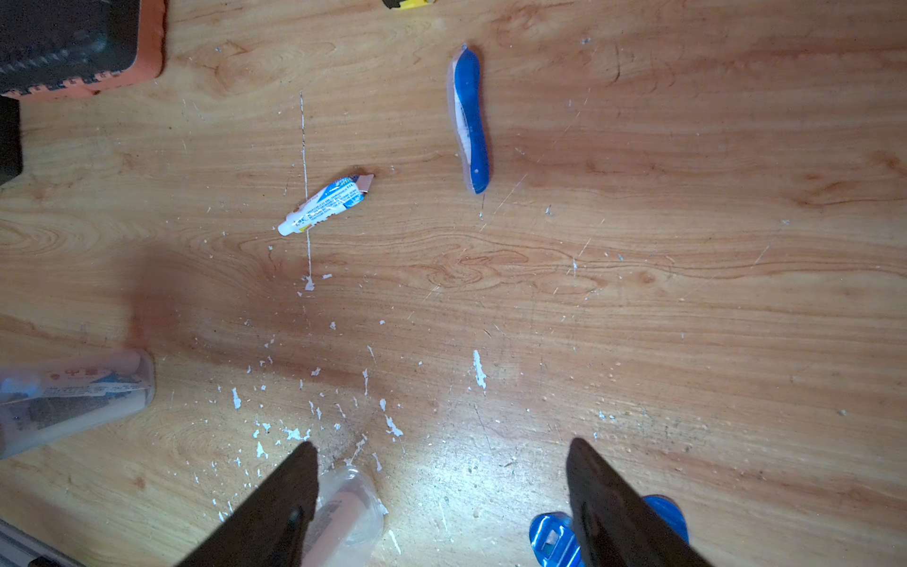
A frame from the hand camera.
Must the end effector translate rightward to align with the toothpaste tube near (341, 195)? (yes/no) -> No.
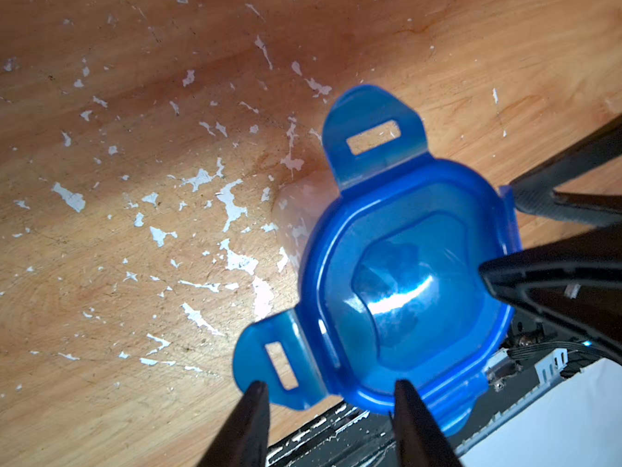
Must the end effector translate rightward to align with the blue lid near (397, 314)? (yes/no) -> Yes.
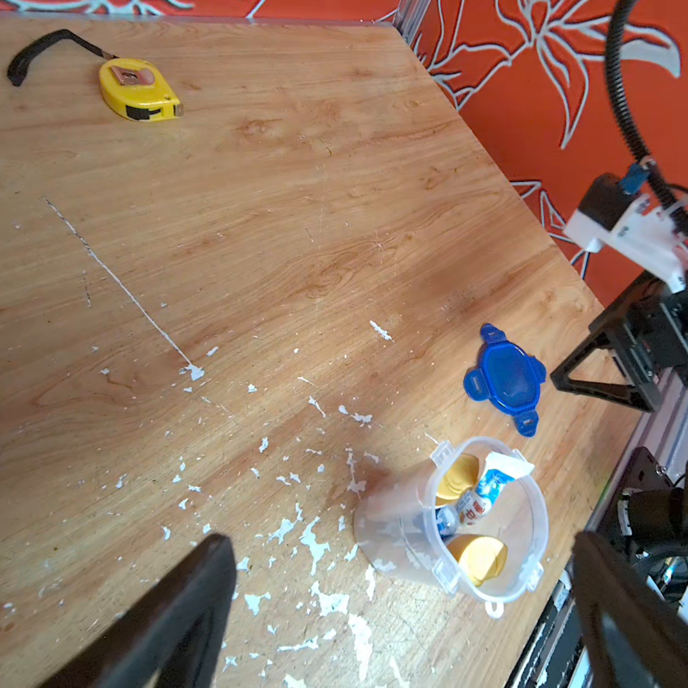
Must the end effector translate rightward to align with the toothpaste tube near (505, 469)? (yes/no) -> Yes.
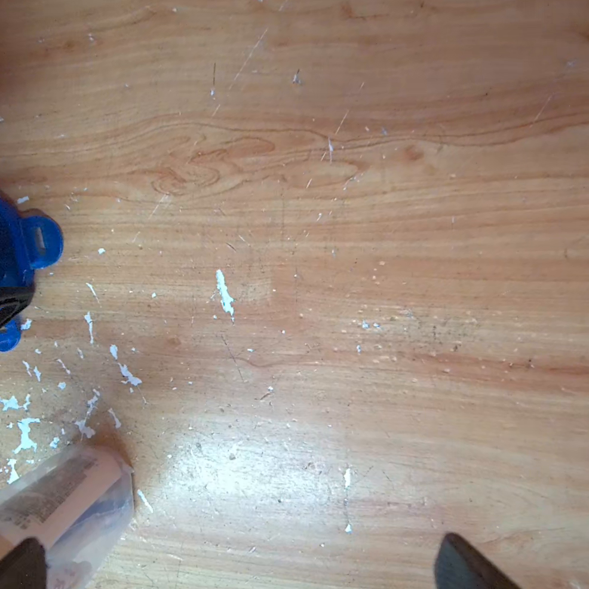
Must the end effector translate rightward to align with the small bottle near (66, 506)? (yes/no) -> No.
